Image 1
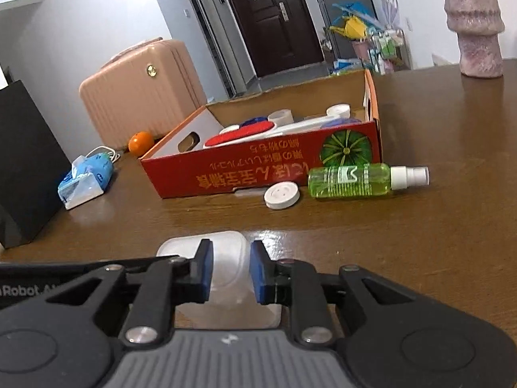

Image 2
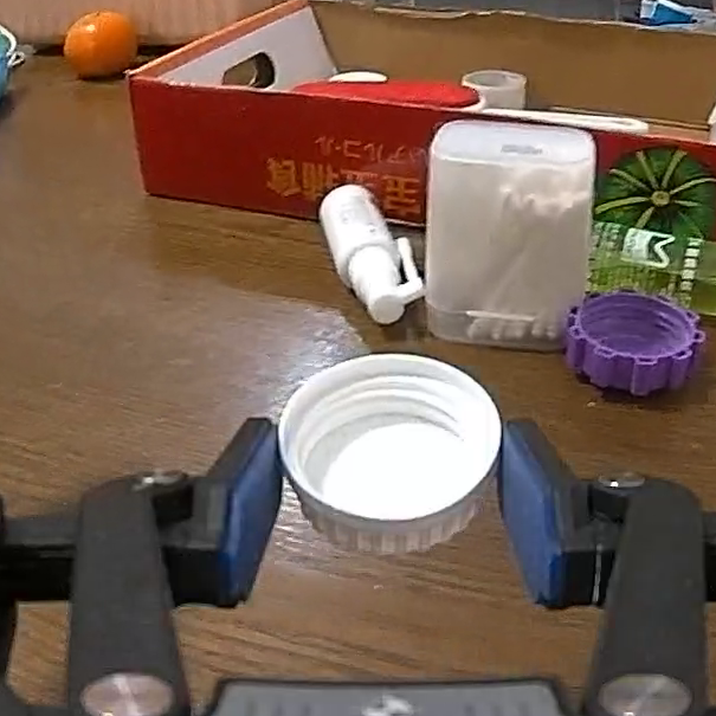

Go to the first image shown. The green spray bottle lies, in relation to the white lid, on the right side of it in the image.
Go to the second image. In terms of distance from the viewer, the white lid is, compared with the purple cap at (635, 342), closer.
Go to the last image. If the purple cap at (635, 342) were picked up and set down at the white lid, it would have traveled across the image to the left.
